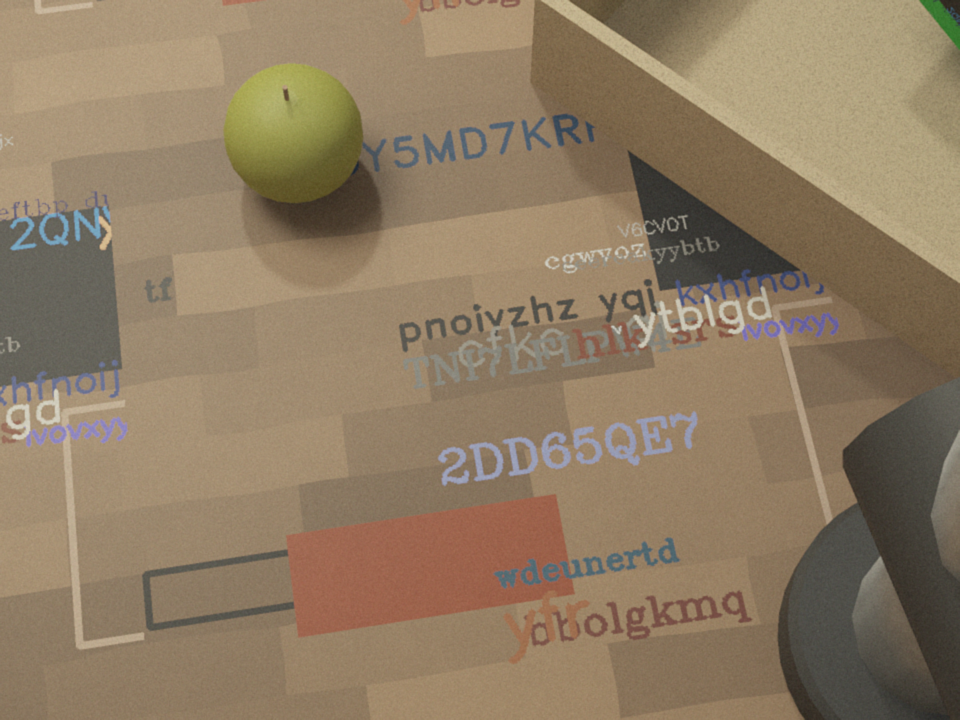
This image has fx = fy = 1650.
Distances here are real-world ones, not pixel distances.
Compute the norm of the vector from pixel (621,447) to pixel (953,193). 22.0cm
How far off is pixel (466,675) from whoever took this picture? 74.0cm
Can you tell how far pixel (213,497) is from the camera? 77.3cm
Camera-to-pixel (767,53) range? 86.9cm
